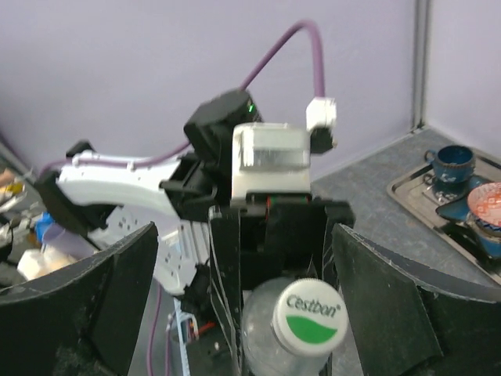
1. If a laser dot intended for the green-and-white bottle cap seen at (310, 313) fell on the blue cup, would the dot be off to the left or right of where it should be?
Right.
2. Which of the green-and-white bottle cap seen at (310, 313) or the blue cup would leave less free room in a box after being packed?
The blue cup.
3. If I'm setting the blue cup down, will it need less room than the green-and-white bottle cap seen at (310, 313)?
No.
4. Which direction would be a mistaken instruction for sliding from the green-and-white bottle cap seen at (310, 313) over to the blue cup in this image, right or left?
Left.
